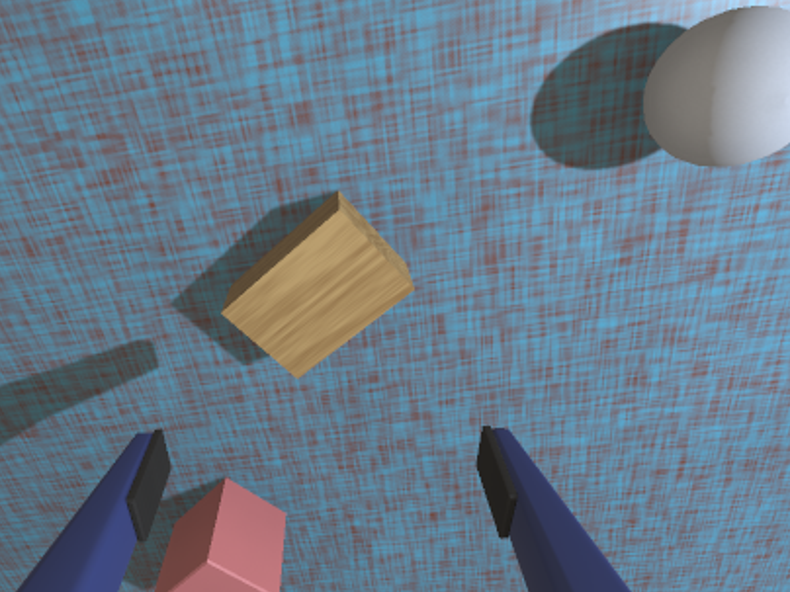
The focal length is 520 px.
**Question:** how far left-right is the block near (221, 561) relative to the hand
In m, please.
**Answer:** It comes to 0.043m left.

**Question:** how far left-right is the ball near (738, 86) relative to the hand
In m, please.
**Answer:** It comes to 0.106m right.

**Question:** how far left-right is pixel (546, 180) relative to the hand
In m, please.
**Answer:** It comes to 0.078m right.

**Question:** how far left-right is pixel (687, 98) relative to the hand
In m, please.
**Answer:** It comes to 0.098m right.

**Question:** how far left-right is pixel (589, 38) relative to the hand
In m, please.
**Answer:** It comes to 0.083m right.

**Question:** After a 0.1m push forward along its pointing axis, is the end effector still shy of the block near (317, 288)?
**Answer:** no

